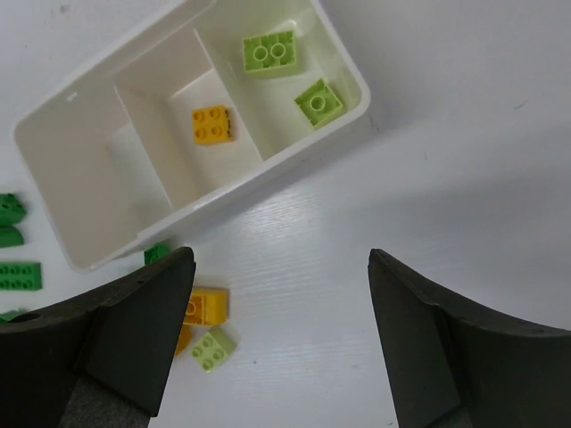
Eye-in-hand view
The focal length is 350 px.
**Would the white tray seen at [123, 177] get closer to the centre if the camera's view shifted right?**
no

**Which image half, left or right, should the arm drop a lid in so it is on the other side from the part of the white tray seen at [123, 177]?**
right

